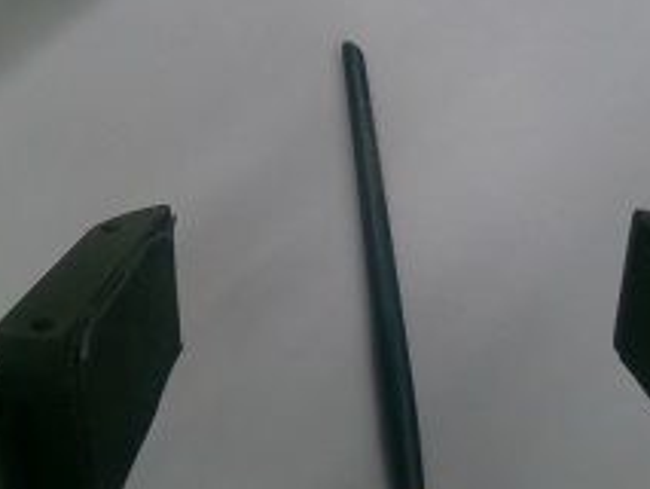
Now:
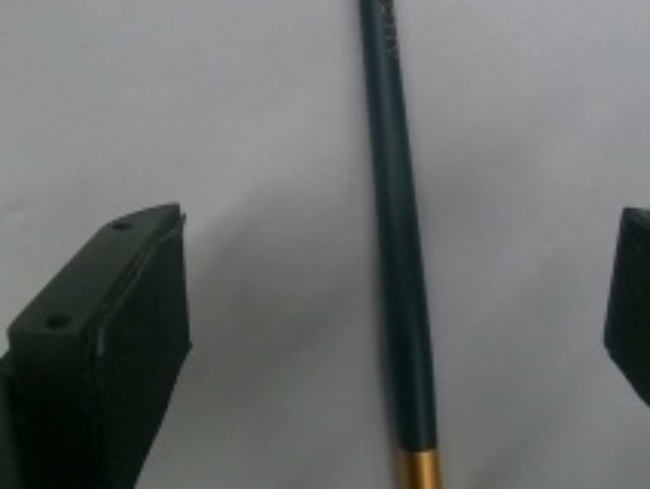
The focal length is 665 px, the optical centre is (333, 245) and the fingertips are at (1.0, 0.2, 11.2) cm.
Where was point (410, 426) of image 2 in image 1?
[401, 470]
